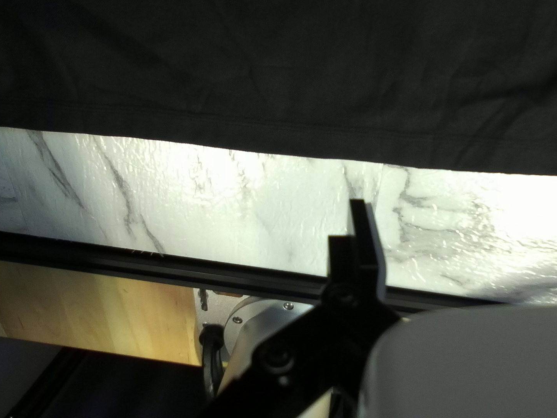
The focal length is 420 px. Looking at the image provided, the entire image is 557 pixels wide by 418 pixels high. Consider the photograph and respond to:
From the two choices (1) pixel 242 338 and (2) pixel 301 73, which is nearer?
(2) pixel 301 73

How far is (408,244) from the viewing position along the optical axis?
0.331 meters

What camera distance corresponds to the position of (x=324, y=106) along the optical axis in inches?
11.21

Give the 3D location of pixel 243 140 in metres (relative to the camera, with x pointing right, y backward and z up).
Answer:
(-0.025, -0.311, 0.050)

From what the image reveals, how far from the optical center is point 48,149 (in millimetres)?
352

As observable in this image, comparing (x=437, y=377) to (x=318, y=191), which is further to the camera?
(x=318, y=191)

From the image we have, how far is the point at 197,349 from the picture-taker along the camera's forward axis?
1.495 feet

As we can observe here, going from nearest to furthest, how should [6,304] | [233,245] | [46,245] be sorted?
[233,245] < [46,245] < [6,304]

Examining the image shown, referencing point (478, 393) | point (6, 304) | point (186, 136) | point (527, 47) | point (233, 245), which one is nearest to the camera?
point (478, 393)

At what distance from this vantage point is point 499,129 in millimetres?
268

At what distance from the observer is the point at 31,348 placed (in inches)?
26.53

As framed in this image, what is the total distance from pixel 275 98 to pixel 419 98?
9.7 cm

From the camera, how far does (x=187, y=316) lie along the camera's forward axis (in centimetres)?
43.7

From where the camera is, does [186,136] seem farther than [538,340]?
Yes

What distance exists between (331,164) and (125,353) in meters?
0.342

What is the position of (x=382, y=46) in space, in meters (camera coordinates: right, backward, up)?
(0.065, -0.258, 0.101)

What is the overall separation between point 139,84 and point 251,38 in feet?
0.293

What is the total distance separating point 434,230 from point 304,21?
0.180 m

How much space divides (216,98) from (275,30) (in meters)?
0.063

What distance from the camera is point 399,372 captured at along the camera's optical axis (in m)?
0.065

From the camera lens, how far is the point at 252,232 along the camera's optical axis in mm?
356

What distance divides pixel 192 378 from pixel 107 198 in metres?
0.462

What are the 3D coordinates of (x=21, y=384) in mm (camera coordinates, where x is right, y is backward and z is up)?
(-390, -663, -267)
